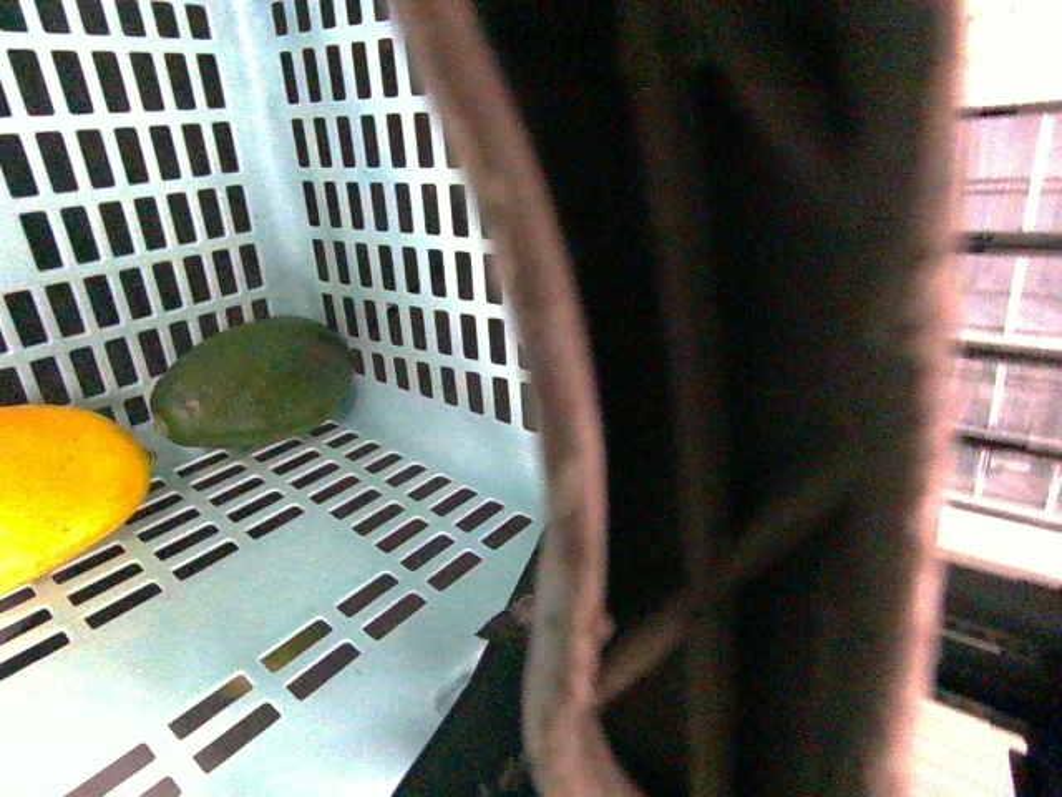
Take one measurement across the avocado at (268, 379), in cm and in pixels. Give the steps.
Physical size ≈ 8.7 cm
Opposite edges: (154, 415), (349, 355)
Size in pixels = √((349 − 154)² + (415 − 355)²) = 204 px
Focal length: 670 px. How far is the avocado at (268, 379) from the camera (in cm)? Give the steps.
Depth = focal length × physical size ÷ size in pixels = 670 × 8.7 ÷ 204 = 28.6 cm
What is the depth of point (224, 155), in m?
0.294
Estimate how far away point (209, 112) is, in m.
0.284
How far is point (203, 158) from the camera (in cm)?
28.9
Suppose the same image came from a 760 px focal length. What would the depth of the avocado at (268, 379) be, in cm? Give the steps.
Depth = focal length × physical size ÷ size in pixels = 760 × 8.7 ÷ 204 = 32.4 cm
